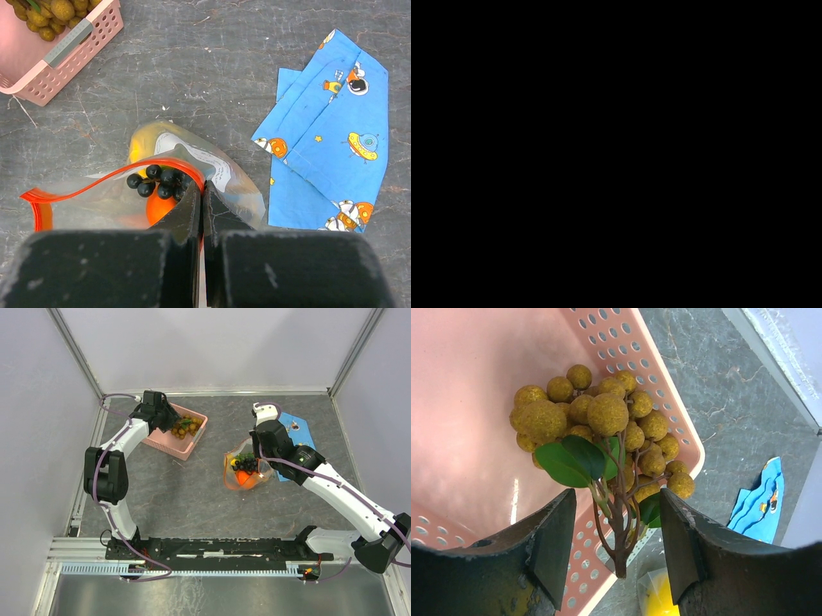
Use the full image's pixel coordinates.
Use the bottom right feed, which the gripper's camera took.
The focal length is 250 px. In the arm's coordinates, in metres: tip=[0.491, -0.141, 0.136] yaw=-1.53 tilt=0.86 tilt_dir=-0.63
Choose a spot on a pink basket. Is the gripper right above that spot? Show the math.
Pink basket: pixel (468, 423)
Where the gripper would land: (612, 492)
Error right in the image ≈ -0.061 m
Error up in the image ≈ 0.037 m
Image right, in the arm's axes = (cos(yaw), sin(yaw)) = (cos(-1.53), sin(-1.53)) = (0.041, -0.999)
Image up, in the arm's axes = (-sin(yaw), cos(yaw)) = (0.999, 0.041)
Move = error right * image right + error up * image up = -0.061 * (0.041, -0.999) + 0.037 * (0.999, 0.041) = (0.034, 0.062) m
New position = tip + move = (0.491, -0.141) + (0.034, 0.062) = (0.525, -0.079) m
Distance to move = sqrt(0.034^2 + 0.062^2) = 0.071 m
Lined up (within 0.02 m)? 0.071 >= 0.02, so no
